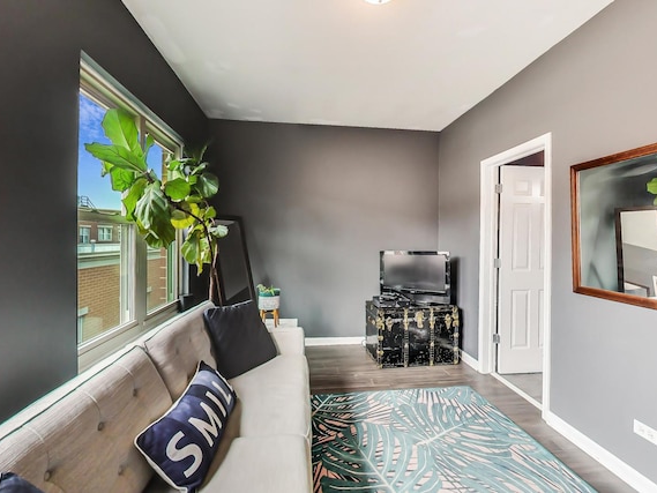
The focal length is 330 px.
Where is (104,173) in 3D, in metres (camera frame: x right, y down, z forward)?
(-1.26, -0.41, 1.90)

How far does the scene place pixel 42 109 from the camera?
1.42 m

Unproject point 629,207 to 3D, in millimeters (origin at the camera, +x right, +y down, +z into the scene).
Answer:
(1695, -220, 1776)

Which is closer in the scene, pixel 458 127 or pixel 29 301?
pixel 29 301

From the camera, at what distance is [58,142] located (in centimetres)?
152

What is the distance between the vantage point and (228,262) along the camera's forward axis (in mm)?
4046

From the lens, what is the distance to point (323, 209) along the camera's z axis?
4165 millimetres

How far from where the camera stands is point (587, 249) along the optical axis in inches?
81.0

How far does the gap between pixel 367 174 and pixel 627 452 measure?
340cm

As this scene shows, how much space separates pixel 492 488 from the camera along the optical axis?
1.73m

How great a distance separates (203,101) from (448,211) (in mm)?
3062

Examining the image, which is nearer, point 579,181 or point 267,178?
point 579,181

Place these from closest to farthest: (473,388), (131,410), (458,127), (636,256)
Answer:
(131,410), (636,256), (473,388), (458,127)

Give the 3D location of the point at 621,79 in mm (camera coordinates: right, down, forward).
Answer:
(1700, -969, 1833)

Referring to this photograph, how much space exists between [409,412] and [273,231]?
8.34ft

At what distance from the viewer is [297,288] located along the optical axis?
4.14 m

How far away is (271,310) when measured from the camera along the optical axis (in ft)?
11.5

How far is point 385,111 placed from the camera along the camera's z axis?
11.9 ft

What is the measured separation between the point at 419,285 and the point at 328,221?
138cm

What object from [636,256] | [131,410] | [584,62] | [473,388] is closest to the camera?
[131,410]

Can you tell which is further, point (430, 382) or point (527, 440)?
point (430, 382)

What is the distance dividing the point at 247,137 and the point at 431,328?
3115 millimetres

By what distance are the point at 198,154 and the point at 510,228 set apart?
11.1 feet
